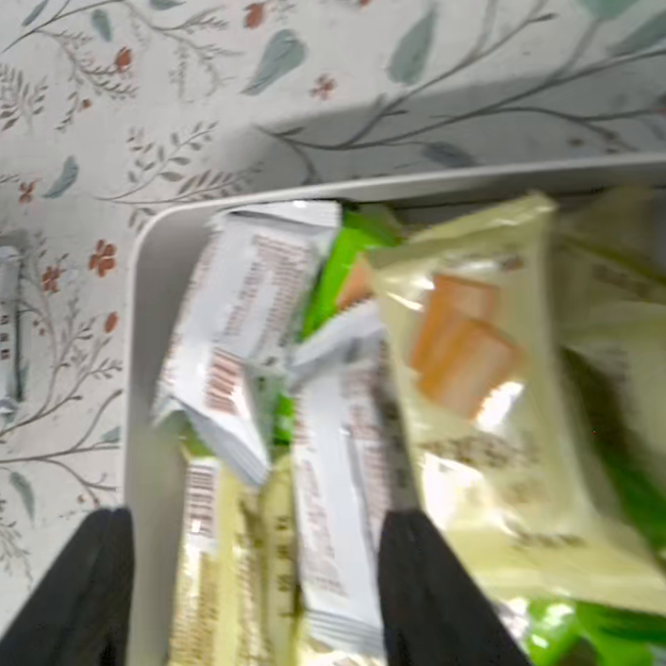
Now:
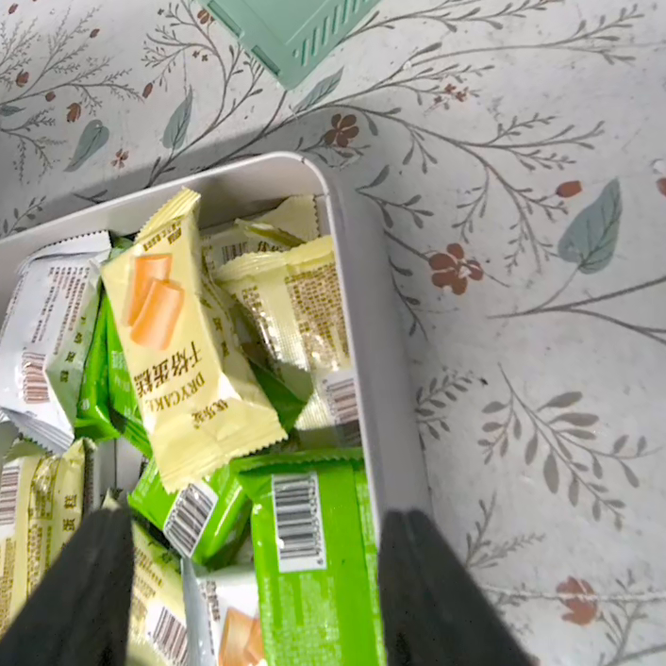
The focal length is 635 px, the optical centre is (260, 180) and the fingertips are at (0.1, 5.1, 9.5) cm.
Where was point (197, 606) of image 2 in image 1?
out of view
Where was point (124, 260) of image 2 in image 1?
[408, 272]
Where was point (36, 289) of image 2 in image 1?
[232, 261]
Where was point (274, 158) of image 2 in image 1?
out of view
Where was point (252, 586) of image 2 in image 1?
out of view
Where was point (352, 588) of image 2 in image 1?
out of view
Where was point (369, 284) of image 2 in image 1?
out of view
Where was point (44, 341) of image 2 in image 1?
[241, 336]
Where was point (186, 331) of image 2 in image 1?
[517, 411]
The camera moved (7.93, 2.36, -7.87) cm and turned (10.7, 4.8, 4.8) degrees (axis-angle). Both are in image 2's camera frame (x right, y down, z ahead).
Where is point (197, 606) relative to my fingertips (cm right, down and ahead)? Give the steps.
In image 1: out of view, so can't triangulate
Depth ≈ 20.8 cm
Right of the camera ≈ -2.0 cm
Down from the camera ≈ 13.0 cm
Offset = (right, down, depth) − fingertips = (-2.0, 13.0, 20.8) − (0.1, 5.1, 9.5) = (-2.1, 7.9, 11.3) cm
Would the fingertips close on that exact spot? no
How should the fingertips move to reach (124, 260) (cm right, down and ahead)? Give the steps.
In image 1: (408, 272)
Lens distortion: small
With the camera's turn undone = (408, 272) rotated by (-10.7, -4.8, -4.8) degrees = (370, 384)
Disparity in x = 370 − 124 = 246 px
Pixels from centre = 370 − 260 = 110 px
Depth = (focal length × move right − pixels from centre × move ahead) ÷ disparity = (635 × 7.93 − 110 × (-7.87)) ÷ 246 = (5035.55 − (-865.7)) ÷ 246 = 5901.25 ÷ 246 = 24.0 cm
Right of the camera ≈ -5.1 cm
Down from the camera ≈ 2.8 cm
Offset = (right, down, depth) − fingertips = (-5.1, 2.8, 24.0) − (0.1, 5.1, 9.5) = (-5.2, -2.3, 14.5) cm
Would the fingertips close on that exact spot? no
